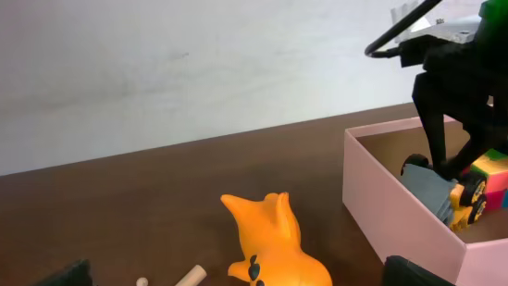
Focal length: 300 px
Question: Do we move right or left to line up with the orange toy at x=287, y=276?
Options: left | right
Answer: right

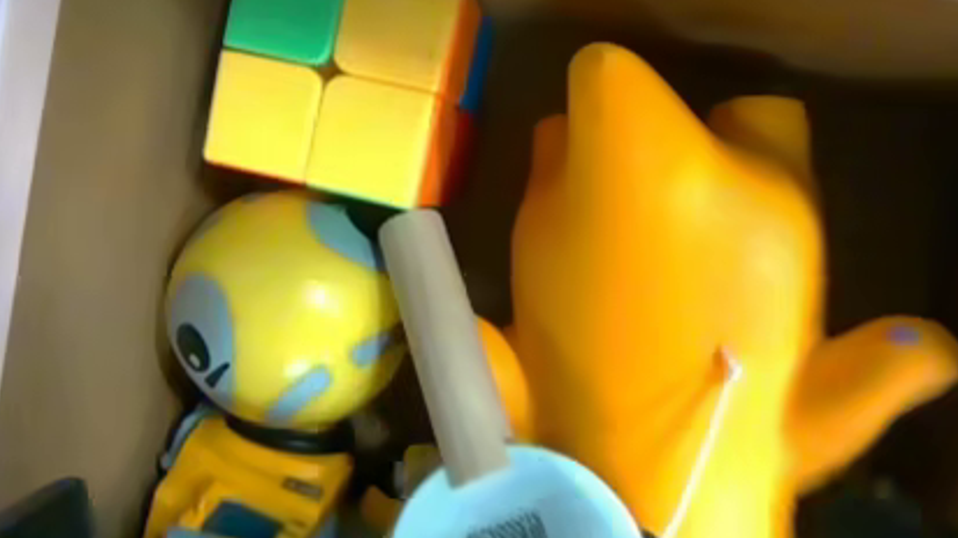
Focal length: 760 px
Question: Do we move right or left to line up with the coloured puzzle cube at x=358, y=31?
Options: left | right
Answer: left

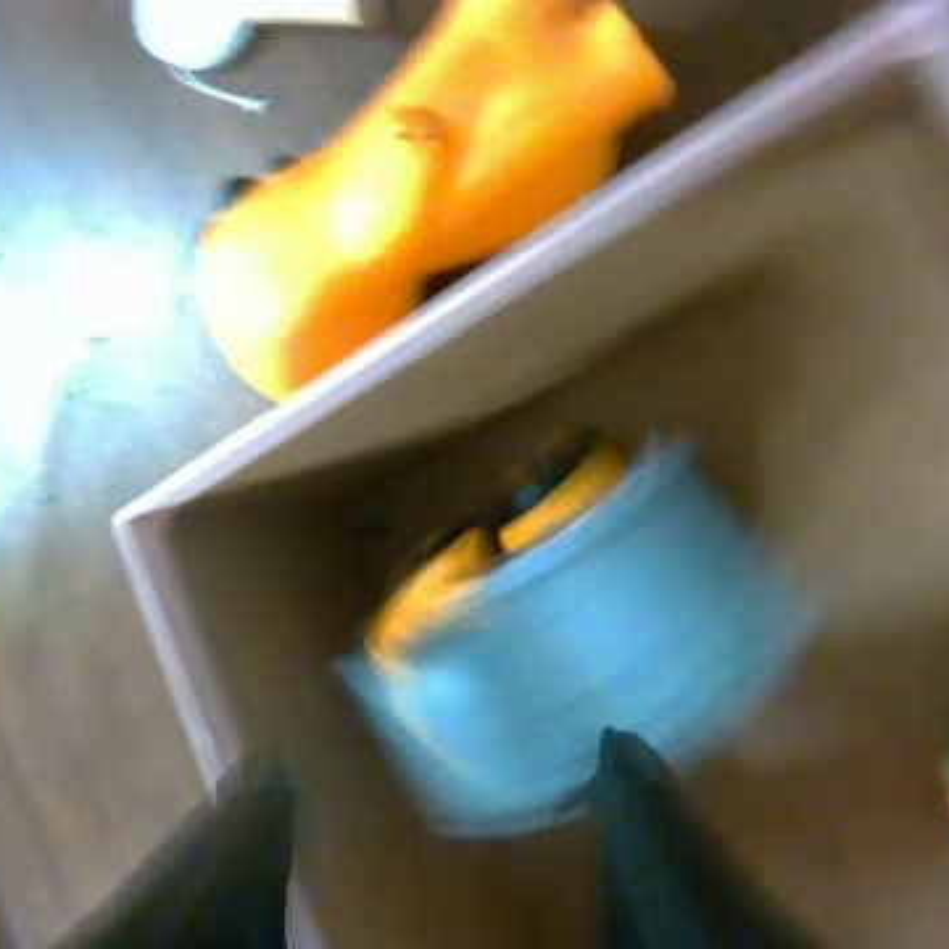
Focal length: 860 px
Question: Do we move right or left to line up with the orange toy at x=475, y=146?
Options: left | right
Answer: right

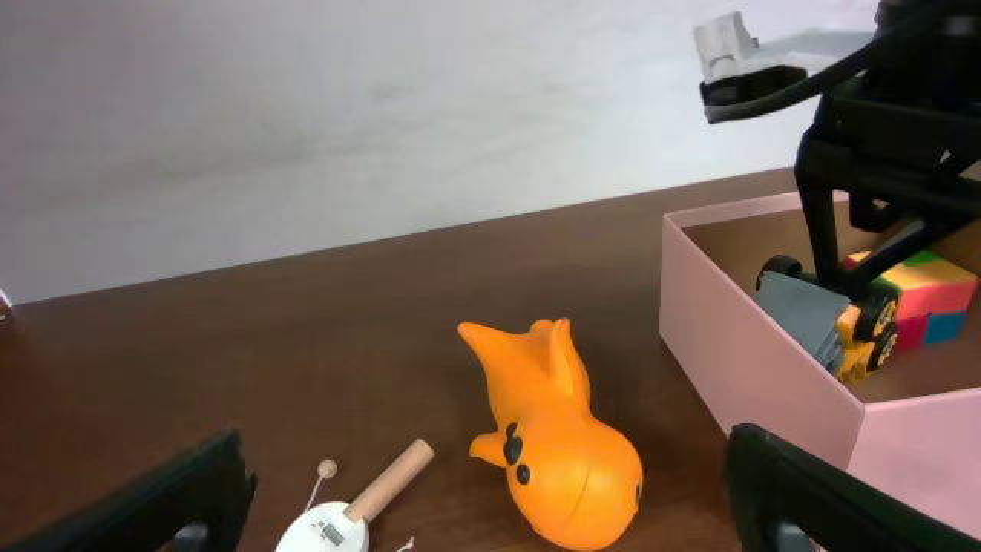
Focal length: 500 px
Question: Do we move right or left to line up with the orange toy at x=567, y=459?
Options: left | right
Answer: right

